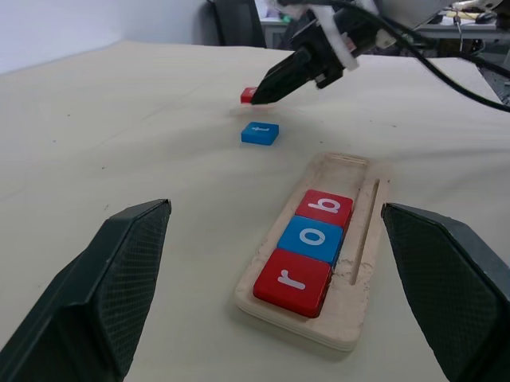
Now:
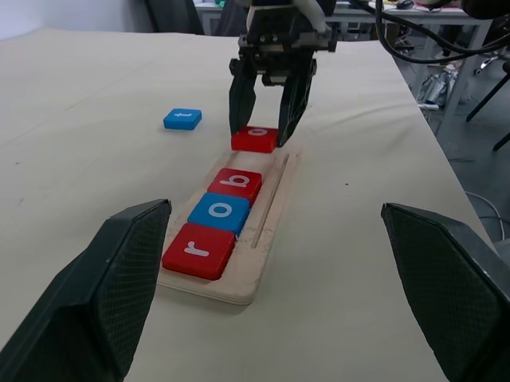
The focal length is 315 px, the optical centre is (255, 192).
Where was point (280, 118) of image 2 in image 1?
moved
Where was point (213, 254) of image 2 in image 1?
[310, 287]
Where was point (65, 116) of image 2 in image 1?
[145, 124]
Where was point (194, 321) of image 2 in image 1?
[291, 365]
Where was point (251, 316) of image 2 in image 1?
[357, 367]
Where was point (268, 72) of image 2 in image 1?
moved
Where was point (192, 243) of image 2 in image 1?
[285, 271]
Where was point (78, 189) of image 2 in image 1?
hidden
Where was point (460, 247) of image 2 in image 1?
on the gripper
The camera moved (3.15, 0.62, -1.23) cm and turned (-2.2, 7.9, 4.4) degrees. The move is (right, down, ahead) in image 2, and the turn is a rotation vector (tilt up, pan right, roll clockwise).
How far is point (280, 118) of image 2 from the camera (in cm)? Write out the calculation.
Match in image 1: it moved, so can't triangulate
Depth ≈ 23.4 cm
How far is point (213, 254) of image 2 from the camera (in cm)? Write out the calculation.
Match in image 1: (310, 287)
Lens distortion: small
With the camera's turn undone = (310, 287) rotated by (2.2, -7.9, -4.4) degrees = (272, 270)
Disparity in x = 272 - 213 = 59 px
Pixels from centre = 272 - 255 = 17 px
Depth = (focal length × move right - pixels from centre × move ahead) / disparity = (315 × 3.15 - 17 × (-1.23)) / 59 = (992.25 - (-20.91)) / 59 = 1013.16 / 59 = 17.2 cm
